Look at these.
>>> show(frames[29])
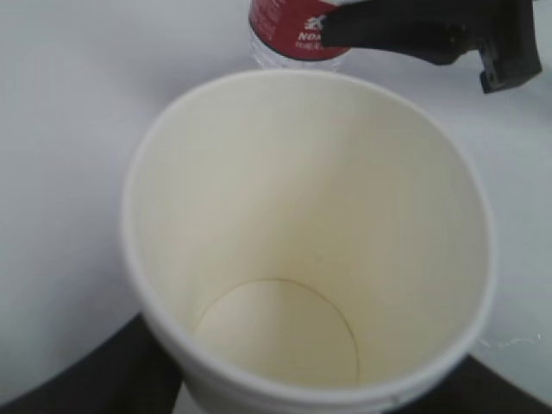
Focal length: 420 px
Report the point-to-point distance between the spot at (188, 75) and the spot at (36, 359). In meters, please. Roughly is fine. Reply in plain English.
Close to 0.19 meters.

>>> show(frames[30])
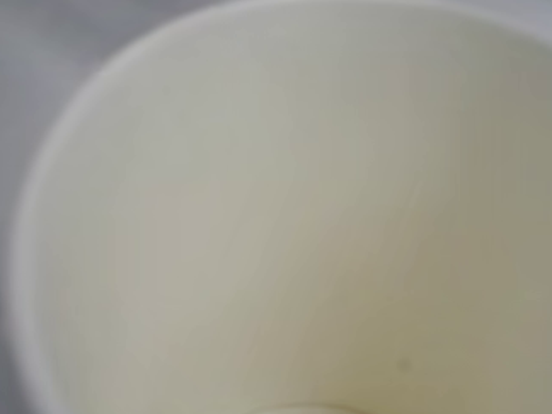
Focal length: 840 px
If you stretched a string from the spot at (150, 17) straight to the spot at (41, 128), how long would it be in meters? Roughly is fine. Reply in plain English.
Somewhere around 0.07 meters.

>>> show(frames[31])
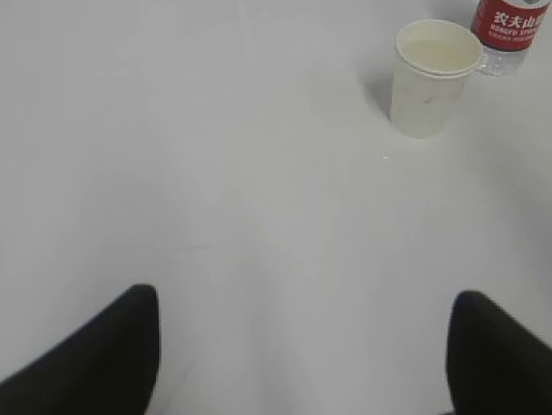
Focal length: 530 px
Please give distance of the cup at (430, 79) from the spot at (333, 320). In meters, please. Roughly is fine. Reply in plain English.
The distance is about 0.20 meters.

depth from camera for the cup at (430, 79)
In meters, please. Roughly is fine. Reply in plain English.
Roughly 0.41 meters.

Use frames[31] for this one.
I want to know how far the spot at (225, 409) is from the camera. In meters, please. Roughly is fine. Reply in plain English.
The spot at (225, 409) sits about 0.34 meters away.

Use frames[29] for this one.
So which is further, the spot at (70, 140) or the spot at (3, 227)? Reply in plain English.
I think the spot at (70, 140).

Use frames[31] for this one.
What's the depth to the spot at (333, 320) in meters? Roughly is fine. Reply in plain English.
Approximately 0.37 meters.

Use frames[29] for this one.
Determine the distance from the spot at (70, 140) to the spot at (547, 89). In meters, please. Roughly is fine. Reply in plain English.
They're about 0.39 meters apart.

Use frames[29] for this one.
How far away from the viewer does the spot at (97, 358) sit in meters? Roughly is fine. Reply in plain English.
Depth: 0.08 meters.

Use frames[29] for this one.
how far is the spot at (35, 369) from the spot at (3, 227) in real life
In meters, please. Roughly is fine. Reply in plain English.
About 0.07 meters, straight-line.

